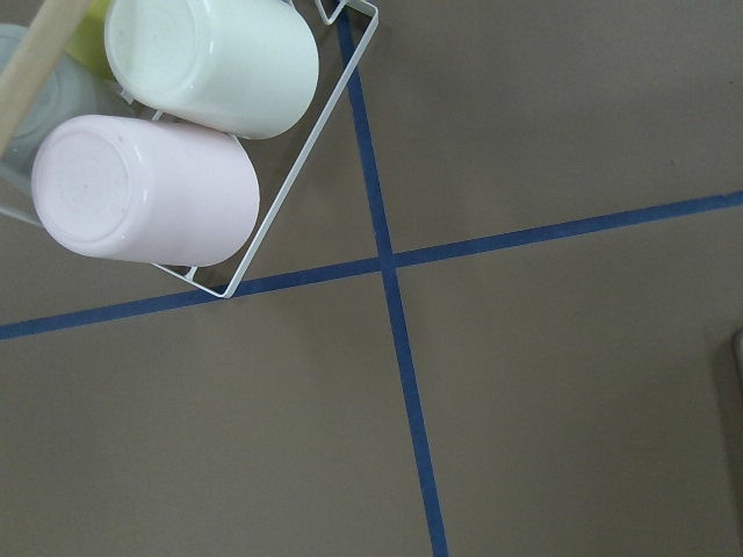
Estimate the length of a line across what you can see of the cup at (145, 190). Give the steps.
Physical size ~ 6.1 cm
Edges: (138, 260), (152, 121)
Size in the image = sqrt((152 - 138)**2 + (260 - 121)**2) = 140 px
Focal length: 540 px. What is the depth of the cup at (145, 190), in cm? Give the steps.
Distance from the camera = focal length * physical size / size in the image = 540 * 6.1 / 140 = 23.5 cm
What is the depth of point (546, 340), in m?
0.36
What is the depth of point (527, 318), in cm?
36.3
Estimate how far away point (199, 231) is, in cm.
25.1
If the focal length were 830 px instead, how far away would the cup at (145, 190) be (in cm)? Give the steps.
Distance from the camera = focal length * physical size / size in the image = 830 * 6.1 / 140 = 36.2 cm
